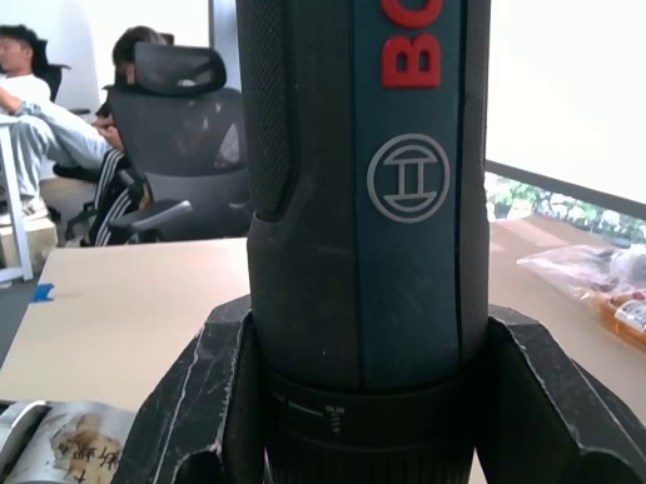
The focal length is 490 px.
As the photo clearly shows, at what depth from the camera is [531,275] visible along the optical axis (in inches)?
24.27

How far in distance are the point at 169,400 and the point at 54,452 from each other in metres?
0.20

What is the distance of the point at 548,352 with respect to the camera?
0.07m

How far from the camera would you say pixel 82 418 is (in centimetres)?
22.9

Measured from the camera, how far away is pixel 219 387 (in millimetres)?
64

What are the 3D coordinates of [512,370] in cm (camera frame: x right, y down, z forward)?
(2.7, 1.8, 6.9)

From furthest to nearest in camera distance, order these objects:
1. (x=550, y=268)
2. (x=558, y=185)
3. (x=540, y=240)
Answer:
(x=558, y=185)
(x=540, y=240)
(x=550, y=268)

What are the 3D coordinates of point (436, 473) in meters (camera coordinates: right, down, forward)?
(0.018, 0.037, 0.077)

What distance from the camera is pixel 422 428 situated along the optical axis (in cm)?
7.2

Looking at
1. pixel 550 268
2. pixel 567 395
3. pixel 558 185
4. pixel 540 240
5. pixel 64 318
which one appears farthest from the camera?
pixel 558 185

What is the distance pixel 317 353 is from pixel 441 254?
0.073 feet

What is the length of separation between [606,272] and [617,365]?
0.16 metres

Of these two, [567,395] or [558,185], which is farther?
[558,185]

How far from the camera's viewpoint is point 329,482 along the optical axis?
0.08 meters

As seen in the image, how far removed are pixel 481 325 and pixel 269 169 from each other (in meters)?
0.04

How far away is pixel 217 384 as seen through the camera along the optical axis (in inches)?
2.52

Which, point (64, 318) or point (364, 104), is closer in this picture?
point (364, 104)

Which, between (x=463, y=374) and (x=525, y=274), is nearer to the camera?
(x=463, y=374)

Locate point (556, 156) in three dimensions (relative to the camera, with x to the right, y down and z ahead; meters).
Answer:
(0.487, -0.178, 1.022)

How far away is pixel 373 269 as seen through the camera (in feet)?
0.21

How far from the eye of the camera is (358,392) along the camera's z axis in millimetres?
70

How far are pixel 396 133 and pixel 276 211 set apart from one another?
19mm
